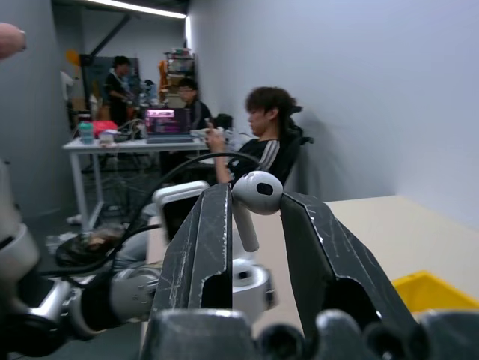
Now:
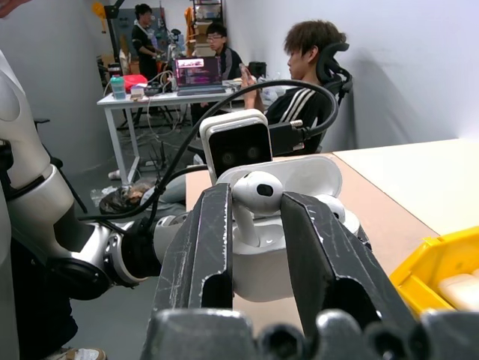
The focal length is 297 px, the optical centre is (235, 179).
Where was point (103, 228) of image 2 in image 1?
[64, 283]
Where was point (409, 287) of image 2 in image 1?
hidden
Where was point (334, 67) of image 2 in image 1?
[293, 124]
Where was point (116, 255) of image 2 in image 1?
[75, 309]
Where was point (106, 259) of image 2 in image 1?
[65, 314]
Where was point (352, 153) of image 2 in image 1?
hidden
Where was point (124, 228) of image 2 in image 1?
[85, 282]
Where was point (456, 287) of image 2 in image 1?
hidden
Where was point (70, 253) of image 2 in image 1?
[29, 309]
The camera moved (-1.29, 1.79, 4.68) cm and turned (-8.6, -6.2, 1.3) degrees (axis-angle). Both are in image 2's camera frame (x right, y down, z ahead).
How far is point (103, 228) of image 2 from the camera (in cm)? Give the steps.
Same point in image 1: (64, 283)
Lens distortion: small
Without the rotation = (64, 283) rotated by (8.6, 6.2, -1.3) degrees = (112, 234)
Shift in x = 112 − 103 = 9 px, too small to triangulate
Estimated depth ≈ 32.4 cm
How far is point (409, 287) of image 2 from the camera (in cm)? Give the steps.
Same point in image 1: hidden, so can't triangulate
Estimated depth ≈ 30.4 cm
